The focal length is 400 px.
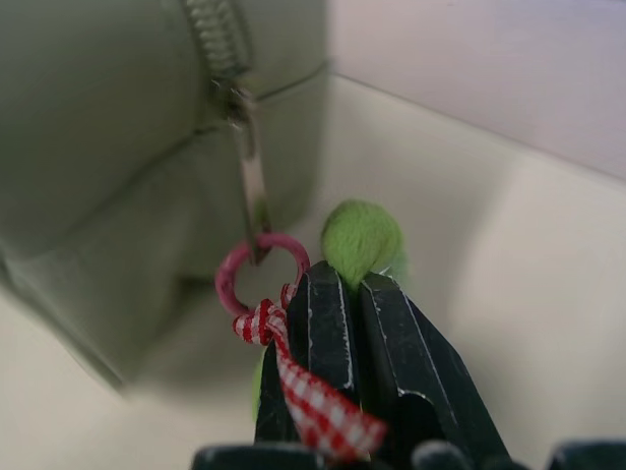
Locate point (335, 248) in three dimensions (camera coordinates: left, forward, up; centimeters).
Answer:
(-0.5, 8.9, -0.3)

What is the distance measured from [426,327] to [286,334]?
0.079 feet

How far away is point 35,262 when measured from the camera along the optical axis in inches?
3.38

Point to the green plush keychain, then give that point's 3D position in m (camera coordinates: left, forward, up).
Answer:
[360,237], at (-0.011, 0.091, -0.001)

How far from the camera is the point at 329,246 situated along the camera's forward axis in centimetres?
9.1

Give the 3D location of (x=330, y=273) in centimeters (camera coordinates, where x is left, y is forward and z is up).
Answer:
(-0.4, 8.5, -0.8)

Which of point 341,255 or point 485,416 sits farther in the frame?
point 341,255

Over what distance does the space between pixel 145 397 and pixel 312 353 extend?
89mm

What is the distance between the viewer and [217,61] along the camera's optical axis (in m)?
0.083

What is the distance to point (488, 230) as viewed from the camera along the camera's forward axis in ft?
0.550

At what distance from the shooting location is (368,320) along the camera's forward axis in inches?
2.80

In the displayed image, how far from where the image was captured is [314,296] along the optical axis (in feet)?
0.247

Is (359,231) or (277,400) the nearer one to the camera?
(277,400)

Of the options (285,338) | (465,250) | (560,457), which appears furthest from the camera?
(465,250)

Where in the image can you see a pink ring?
(263,274)

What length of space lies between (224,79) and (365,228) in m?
0.045

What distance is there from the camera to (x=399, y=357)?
2.47 inches

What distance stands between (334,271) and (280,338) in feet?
0.072

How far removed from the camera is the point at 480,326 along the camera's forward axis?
0.459 ft
